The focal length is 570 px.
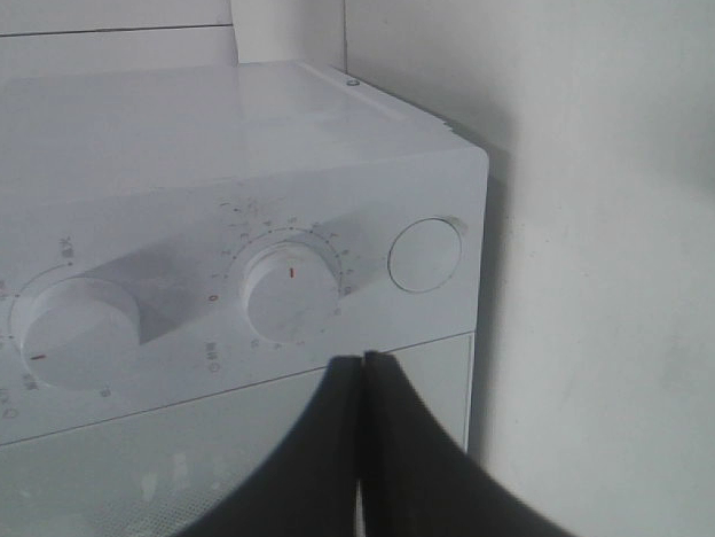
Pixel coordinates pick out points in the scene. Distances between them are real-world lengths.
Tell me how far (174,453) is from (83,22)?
2.545ft

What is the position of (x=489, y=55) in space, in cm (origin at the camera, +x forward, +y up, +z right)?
(25.7, 9.6, 6.0)

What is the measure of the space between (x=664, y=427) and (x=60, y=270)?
0.697 feet

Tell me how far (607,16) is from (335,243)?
0.410ft

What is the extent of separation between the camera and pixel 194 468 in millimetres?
258

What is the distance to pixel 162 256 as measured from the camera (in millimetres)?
210

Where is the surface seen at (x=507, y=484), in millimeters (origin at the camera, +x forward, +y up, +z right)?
(309, -114, 79)

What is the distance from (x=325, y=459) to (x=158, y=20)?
0.920 metres

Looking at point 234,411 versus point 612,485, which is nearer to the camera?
point 612,485

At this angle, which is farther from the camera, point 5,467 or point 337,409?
point 5,467

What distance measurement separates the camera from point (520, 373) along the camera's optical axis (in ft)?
0.911

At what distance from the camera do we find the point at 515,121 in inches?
9.69

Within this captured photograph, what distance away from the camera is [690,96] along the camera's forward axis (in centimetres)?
16.2

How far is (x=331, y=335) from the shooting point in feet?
0.820

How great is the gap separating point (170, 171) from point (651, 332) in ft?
0.589

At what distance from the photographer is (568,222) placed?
224mm

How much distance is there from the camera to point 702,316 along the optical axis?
17.2 centimetres

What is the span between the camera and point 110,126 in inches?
11.10

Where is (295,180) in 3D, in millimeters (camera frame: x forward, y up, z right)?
(215, 33, -24)

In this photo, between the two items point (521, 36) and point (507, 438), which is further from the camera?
point (507, 438)

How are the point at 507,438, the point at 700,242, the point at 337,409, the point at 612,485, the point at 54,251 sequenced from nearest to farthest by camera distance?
the point at 337,409 < the point at 700,242 < the point at 54,251 < the point at 612,485 < the point at 507,438

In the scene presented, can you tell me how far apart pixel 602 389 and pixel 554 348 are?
2.9 centimetres

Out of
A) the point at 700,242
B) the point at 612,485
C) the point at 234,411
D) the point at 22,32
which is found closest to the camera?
the point at 700,242
